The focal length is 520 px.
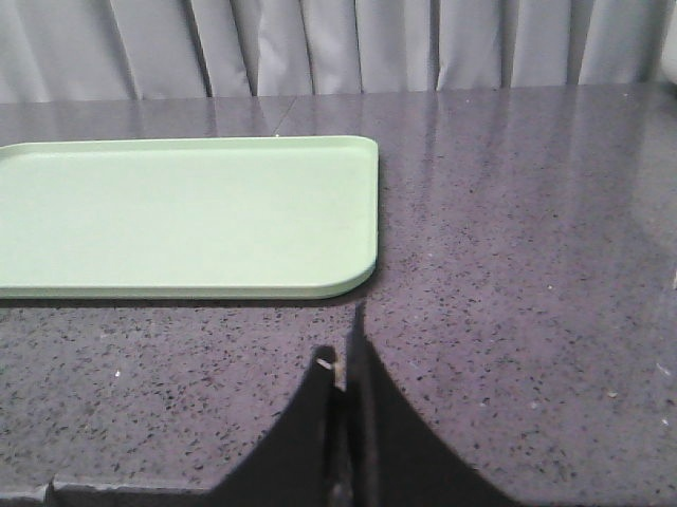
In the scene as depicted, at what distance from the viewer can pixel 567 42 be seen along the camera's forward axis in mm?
675

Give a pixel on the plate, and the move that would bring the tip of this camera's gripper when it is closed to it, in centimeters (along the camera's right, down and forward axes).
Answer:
[191, 217], offset (-10.6, -4.9, 26.1)

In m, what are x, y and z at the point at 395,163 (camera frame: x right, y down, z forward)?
(0.054, -0.070, 0.467)

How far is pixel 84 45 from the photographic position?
0.75 m

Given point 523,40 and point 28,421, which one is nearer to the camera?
point 28,421

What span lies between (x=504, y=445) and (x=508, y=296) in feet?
0.32

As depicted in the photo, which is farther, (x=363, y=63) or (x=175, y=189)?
(x=363, y=63)

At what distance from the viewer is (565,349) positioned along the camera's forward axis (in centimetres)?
23.6

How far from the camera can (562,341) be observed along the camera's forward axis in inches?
9.47

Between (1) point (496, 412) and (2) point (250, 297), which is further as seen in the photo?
(2) point (250, 297)

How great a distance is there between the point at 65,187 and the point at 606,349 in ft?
1.37

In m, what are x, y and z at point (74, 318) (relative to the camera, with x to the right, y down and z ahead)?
(-0.138, 0.041, 0.278)

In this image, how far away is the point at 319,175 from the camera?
44.4 cm

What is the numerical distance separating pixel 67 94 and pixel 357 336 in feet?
2.39

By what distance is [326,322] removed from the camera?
0.862 feet

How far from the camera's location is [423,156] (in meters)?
0.48

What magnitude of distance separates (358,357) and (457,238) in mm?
243

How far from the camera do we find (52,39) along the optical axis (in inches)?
29.40
